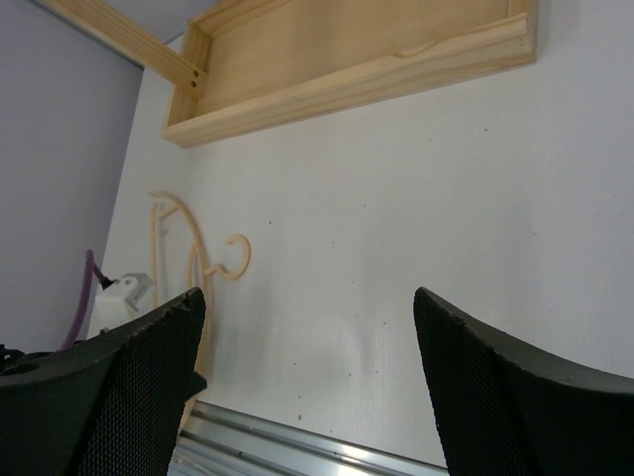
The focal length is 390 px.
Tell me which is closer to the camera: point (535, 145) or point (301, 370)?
point (535, 145)

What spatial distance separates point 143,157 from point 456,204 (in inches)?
25.94

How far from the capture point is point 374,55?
480 millimetres

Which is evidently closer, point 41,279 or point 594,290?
point 594,290

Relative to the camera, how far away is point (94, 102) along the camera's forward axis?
0.869 metres

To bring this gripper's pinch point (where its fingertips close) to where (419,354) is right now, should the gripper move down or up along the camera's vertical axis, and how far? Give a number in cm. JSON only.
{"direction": "down", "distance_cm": 8.6}

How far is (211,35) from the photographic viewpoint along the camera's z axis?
2.367ft

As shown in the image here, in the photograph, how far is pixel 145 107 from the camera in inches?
33.29

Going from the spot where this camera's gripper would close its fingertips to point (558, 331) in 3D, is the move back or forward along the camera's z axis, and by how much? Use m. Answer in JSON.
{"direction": "forward", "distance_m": 0.154}

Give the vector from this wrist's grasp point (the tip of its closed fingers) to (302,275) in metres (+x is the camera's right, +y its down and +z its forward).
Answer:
(-0.014, 0.021, 0.322)

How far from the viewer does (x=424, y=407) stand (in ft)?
1.149

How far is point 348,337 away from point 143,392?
333mm

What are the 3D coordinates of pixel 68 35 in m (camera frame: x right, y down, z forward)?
(-0.540, -0.448, 0.835)

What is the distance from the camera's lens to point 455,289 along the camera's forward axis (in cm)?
35.9

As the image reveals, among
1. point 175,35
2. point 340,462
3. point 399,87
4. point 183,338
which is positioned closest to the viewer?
point 183,338

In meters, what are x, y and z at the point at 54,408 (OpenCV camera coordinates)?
(-0.044, 0.028, 0.064)

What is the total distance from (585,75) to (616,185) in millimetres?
106

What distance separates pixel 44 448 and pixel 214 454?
49.1 cm

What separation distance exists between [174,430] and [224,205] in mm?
498

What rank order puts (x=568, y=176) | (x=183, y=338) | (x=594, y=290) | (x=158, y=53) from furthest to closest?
(x=158, y=53), (x=568, y=176), (x=594, y=290), (x=183, y=338)

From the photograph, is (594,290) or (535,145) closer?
(594,290)

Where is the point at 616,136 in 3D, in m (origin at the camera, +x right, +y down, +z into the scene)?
(0.243, -0.085, 0.310)

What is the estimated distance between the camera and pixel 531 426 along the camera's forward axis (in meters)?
0.068

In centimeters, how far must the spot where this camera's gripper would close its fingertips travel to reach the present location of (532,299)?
25.1

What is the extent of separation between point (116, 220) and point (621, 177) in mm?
823

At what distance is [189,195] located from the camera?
0.657m

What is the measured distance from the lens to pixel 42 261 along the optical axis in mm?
770
